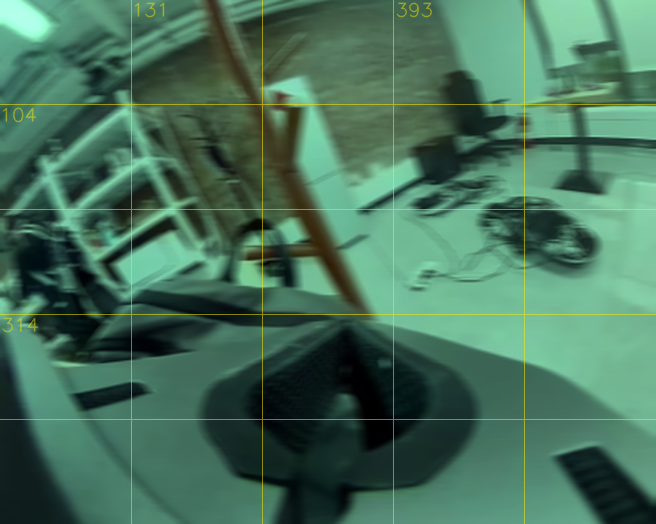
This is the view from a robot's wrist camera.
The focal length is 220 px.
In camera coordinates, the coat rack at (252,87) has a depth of 0.2 meters.
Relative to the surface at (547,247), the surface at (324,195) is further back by 0.9 meters.
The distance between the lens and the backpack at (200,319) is 0.2 meters.
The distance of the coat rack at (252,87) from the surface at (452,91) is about 2.9 meters.
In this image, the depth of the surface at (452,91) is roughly 1.9 meters.
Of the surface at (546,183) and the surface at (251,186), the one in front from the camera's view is the surface at (546,183).
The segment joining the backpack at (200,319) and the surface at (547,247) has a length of 1.3 meters.
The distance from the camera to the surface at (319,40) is 1.6 meters.
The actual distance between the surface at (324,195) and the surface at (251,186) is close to 0.9 meters.
